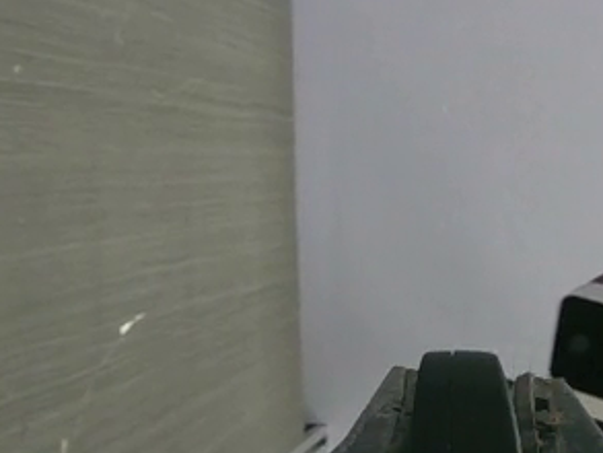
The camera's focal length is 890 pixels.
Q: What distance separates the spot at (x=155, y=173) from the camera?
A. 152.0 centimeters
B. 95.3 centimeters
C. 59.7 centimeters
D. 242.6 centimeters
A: C
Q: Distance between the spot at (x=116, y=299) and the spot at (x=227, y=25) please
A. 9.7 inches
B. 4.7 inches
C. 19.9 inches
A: A
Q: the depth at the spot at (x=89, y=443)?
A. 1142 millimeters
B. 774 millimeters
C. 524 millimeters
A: C
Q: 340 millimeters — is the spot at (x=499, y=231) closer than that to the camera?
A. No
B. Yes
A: A
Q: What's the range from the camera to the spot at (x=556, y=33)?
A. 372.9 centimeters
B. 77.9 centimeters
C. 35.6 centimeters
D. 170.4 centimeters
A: B
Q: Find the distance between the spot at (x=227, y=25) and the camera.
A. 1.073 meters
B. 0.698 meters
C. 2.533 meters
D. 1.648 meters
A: B
